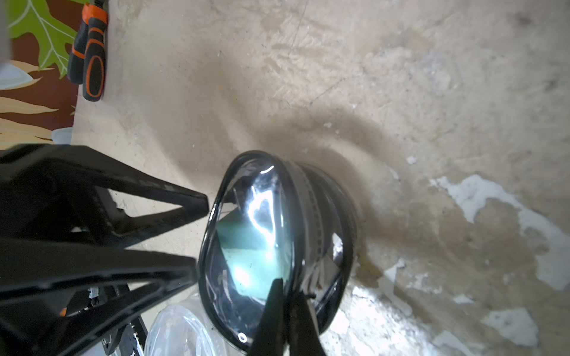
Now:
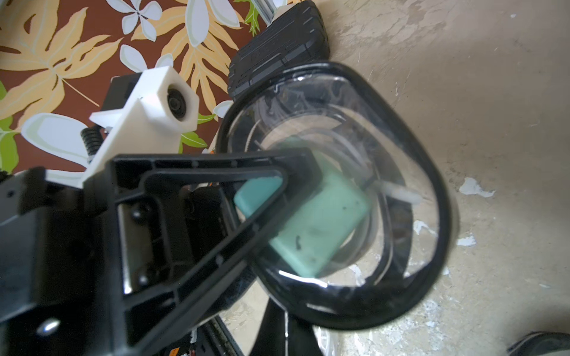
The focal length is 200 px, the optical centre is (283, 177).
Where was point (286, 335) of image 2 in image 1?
moved
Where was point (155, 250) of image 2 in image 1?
moved
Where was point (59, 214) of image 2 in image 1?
moved
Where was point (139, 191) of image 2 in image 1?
moved
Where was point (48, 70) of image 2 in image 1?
out of view
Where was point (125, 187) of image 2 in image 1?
moved
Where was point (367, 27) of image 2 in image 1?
out of view
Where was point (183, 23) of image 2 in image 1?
out of view
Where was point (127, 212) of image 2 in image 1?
moved
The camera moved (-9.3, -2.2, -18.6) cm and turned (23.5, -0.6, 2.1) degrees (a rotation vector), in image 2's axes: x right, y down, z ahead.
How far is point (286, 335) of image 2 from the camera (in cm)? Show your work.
Same point in image 1: it moved, so can't triangulate
Estimated depth: about 6.6 cm
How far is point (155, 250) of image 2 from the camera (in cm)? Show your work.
Same point in image 1: it moved, so can't triangulate
Estimated depth: about 7.4 cm
